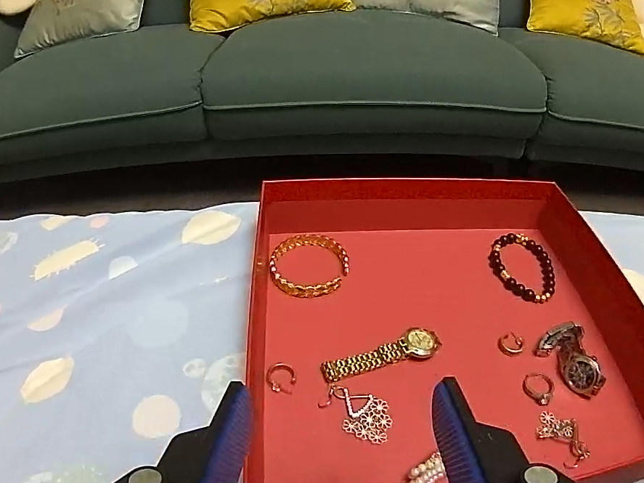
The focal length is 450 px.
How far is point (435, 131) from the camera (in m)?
0.850
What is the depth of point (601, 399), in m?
0.246
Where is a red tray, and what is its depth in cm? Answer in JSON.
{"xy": [416, 240], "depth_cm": 35.2}
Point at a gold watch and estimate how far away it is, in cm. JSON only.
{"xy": [416, 345], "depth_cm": 26.9}
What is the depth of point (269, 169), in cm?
110.9
